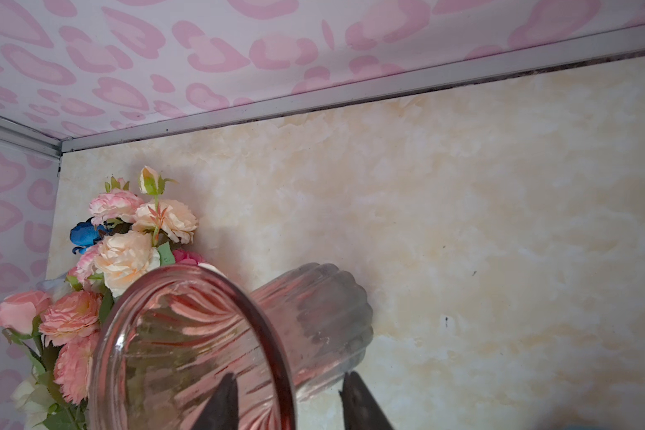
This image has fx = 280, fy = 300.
Prompt: Which item is closer to the fingertips of the robot's gripper, the pink rose near x=16, y=311 or the vase near x=186, y=330?
Response: The vase.

Prompt: Pick the pink rose near x=16, y=311 as your reference: is the white rose near x=127, y=257 to the left or to the right in the frame?
Response: Right.

Prompt: How does the white rose near x=127, y=257 compare with the vase near x=186, y=330 in distance from the camera? Answer closer or farther.
Response: Farther.

